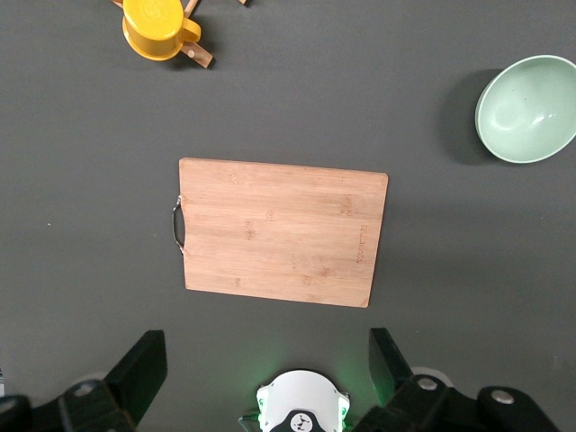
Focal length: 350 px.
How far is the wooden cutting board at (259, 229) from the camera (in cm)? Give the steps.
Actual size ≈ 32.5 cm
Opposite edges: (184, 223), (378, 240)
Size in the image = sqrt((378 - 184)^2 + (240 - 223)^2) = 195 px
Distance from the camera = focal length * actual size / size in the image = 350 * 32.5 / 195 = 58.3 cm
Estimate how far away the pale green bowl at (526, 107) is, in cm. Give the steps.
Actual size ≈ 13.4 cm
Opposite edges: (525, 58), (525, 162)
Size in the image = 162 - 58 = 104 px
Distance from the camera = focal length * actual size / size in the image = 350 * 13.4 / 104 = 45.1 cm
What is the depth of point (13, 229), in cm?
63.6
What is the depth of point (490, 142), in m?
0.486
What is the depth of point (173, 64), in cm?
51.8
